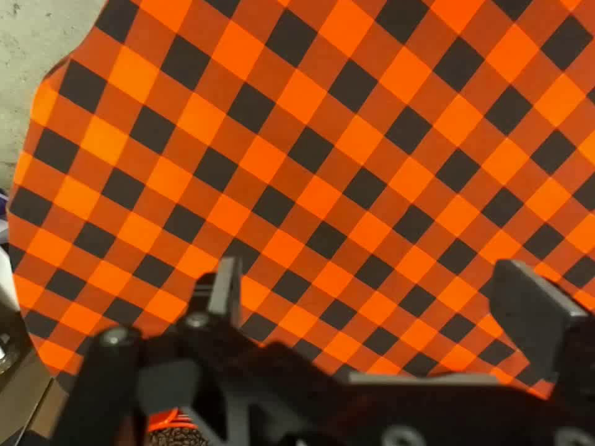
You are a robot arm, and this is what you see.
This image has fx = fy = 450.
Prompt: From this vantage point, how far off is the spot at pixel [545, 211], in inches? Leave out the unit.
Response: 22.5

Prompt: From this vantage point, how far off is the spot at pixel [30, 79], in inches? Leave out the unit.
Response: 48.8

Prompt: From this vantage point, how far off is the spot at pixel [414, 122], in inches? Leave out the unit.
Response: 19.9

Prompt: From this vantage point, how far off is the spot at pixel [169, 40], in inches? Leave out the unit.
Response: 17.6

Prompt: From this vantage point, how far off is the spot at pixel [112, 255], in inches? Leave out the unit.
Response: 22.0

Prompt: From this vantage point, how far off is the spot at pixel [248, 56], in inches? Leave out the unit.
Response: 18.1

